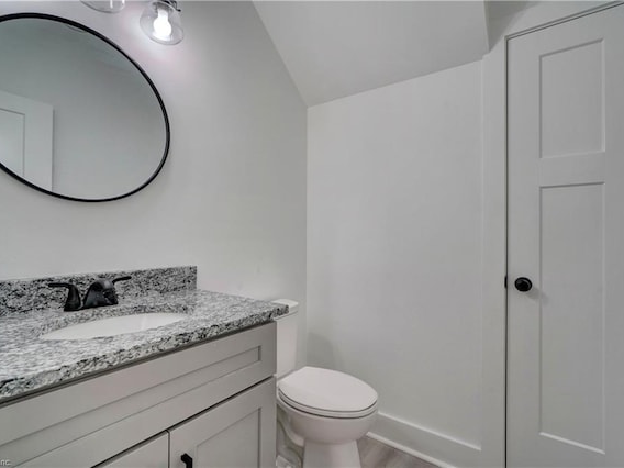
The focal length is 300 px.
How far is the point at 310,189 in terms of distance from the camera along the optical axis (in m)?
2.10

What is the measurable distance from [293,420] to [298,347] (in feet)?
2.19

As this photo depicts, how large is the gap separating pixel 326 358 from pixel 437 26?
6.52 ft

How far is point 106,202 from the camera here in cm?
115

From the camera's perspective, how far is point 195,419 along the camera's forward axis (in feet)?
2.53

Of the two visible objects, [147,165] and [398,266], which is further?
[398,266]

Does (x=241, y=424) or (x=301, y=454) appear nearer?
(x=241, y=424)

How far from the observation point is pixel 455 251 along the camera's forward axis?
154 cm

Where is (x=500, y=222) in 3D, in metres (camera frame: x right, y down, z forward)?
(0.90, -0.05, 1.42)

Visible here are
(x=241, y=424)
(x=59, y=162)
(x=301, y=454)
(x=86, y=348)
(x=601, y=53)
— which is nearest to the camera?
(x=86, y=348)

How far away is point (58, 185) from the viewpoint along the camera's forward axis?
1040 mm

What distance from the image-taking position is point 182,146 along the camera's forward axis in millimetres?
1384

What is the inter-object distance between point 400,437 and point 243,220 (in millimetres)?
1493

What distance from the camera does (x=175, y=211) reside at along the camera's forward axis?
135 cm

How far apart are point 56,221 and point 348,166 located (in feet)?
4.73

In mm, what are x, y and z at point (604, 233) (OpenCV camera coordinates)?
(1229, -2, 1224)

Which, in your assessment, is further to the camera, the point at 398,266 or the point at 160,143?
the point at 398,266

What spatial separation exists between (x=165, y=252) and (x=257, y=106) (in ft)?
3.13

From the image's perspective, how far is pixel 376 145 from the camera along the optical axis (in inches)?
70.9

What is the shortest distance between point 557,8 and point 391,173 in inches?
39.4

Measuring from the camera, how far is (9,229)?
3.11ft

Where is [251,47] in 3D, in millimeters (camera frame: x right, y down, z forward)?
(-335, -1035, 1704)

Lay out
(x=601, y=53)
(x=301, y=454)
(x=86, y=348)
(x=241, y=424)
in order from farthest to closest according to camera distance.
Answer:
(x=301, y=454) > (x=601, y=53) > (x=241, y=424) > (x=86, y=348)
